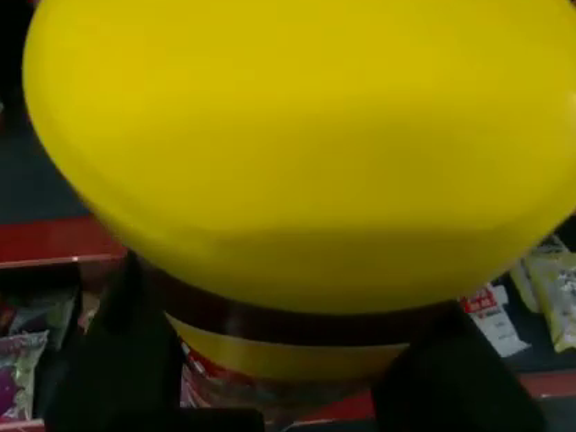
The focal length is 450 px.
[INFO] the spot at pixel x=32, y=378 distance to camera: 25.9 inches
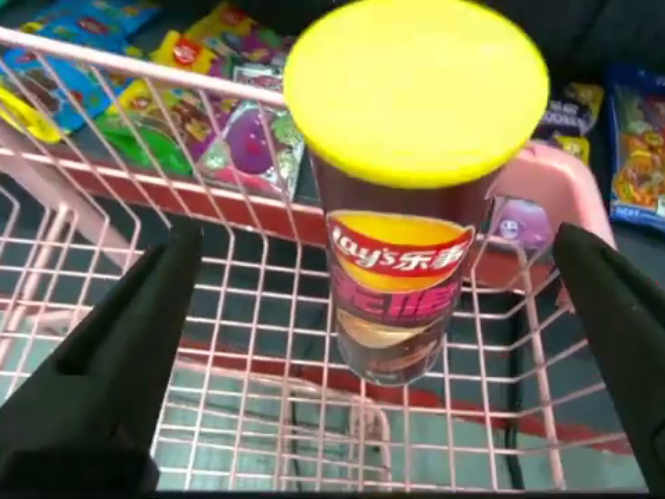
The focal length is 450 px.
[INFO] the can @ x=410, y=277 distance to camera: 5.8 inches
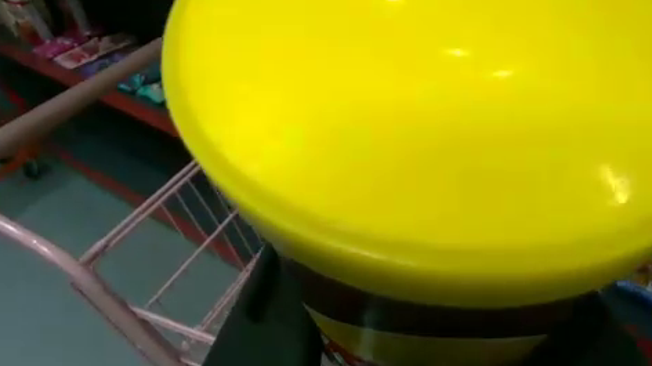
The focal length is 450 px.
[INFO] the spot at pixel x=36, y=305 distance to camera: 60.1 inches
